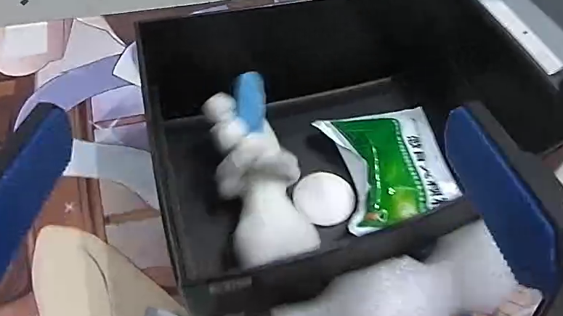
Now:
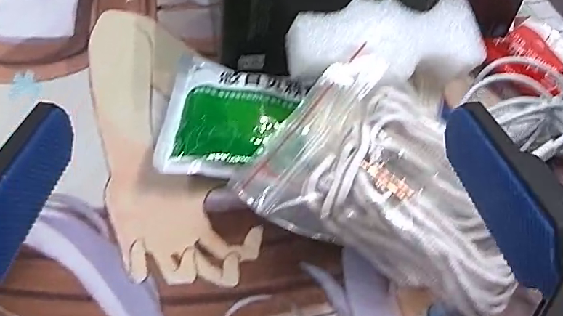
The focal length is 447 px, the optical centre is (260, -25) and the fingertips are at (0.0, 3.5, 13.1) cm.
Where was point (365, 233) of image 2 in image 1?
out of view
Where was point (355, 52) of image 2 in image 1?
out of view
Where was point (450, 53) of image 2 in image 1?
[471, 303]
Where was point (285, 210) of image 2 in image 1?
out of view
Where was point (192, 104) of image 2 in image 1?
out of view
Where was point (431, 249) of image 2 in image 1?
out of view
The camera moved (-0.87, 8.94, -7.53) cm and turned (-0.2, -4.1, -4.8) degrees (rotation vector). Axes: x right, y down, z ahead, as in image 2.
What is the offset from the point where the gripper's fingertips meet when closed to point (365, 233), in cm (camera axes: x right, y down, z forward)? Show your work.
Match in image 1: out of view, so can't triangulate
Depth by eye ≈ 12.7 cm
Right of the camera ≈ 3.5 cm
Down from the camera ≈ 8.5 cm
From the fingertips = (right, down, depth) - fingertips = (3.5, 8.5, 12.7) - (0.0, 3.5, 13.1) = (3.5, 5.0, -0.4) cm
If I closed now, would that point be between the fingertips? no
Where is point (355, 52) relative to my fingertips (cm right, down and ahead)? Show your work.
Match in image 1: out of view, so can't triangulate
Depth by eye ≈ 17.3 cm
Right of the camera ≈ 3.8 cm
Down from the camera ≈ 3.1 cm
From the fingertips = (right, down, depth) - fingertips = (3.8, 3.1, 17.3) - (0.0, 3.5, 13.1) = (3.8, -0.4, 4.2) cm
If I closed now, would that point be between the fingertips? no
